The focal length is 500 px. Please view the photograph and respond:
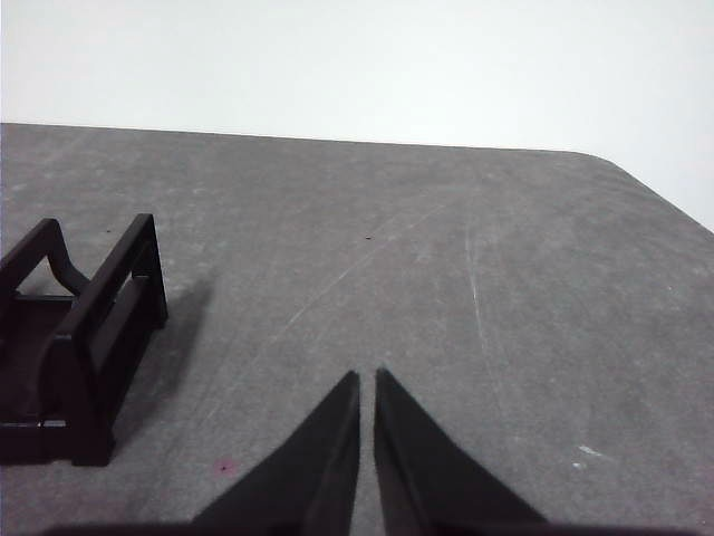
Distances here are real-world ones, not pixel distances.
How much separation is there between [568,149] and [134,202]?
569 millimetres

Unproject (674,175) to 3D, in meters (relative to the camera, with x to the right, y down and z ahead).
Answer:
(0.452, -0.133, 0.741)

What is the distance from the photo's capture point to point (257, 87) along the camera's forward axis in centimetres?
65.2

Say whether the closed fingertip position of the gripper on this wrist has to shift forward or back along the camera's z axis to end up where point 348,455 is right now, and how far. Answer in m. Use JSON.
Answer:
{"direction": "back", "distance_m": 0.027}

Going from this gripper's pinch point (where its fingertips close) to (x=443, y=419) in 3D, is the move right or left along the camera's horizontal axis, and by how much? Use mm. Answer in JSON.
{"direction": "right", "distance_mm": 43}

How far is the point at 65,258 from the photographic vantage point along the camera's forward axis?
301 mm

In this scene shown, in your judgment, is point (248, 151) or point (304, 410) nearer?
point (304, 410)

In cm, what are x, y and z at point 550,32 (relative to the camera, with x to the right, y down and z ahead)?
(23.3, -29.5, 63.8)

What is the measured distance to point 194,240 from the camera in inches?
16.93

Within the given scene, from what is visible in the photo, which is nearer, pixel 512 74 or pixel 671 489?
pixel 671 489

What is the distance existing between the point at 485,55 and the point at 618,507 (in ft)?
1.84

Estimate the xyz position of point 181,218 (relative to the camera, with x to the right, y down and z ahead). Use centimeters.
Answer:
(-16.9, -4.4, 46.2)

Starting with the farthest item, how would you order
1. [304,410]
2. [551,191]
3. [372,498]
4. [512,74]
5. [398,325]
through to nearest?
[512,74] > [551,191] > [398,325] > [304,410] > [372,498]

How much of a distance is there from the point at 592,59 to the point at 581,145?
0.11 meters

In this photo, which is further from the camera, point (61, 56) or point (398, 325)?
point (61, 56)

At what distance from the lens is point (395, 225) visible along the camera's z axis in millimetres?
490

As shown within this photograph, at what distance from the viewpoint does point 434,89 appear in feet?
2.18

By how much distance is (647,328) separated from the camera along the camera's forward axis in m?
0.37

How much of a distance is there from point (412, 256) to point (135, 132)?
438mm

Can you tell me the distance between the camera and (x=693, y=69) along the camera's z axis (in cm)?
66.7

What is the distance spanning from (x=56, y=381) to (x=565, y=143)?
2.237 ft

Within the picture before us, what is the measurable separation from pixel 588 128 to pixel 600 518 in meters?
0.59

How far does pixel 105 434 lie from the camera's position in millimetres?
238

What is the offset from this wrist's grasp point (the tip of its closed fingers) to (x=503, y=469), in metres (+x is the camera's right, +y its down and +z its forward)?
(0.069, 0.074, 0.134)

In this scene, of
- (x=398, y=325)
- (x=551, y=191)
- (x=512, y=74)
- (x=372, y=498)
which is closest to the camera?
(x=372, y=498)

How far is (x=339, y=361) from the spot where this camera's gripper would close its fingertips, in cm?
19.7

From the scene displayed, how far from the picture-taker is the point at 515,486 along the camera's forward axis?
0.25 meters
